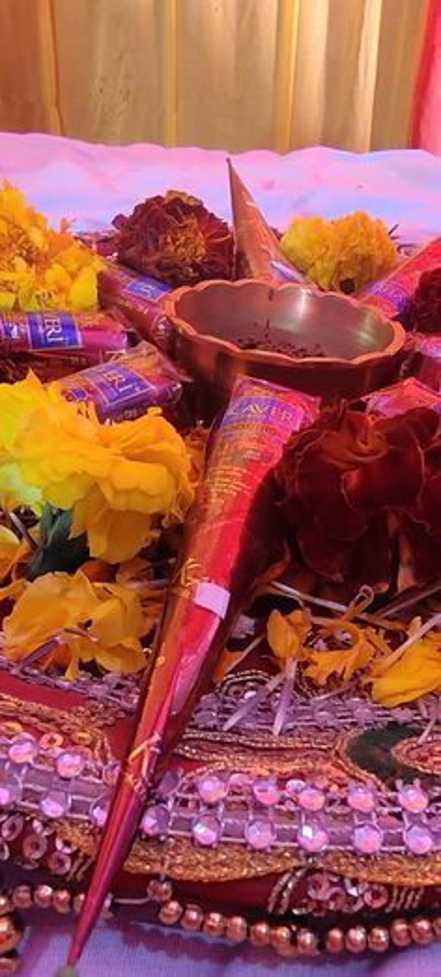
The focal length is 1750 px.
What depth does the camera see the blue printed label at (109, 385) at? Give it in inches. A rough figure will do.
21 in, roughly.

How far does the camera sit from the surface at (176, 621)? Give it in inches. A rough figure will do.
17 in or so.

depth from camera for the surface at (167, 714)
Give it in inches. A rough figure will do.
It's roughly 17 in from the lens.

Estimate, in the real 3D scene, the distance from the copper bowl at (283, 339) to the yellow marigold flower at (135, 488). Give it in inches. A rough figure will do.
approx 6 in

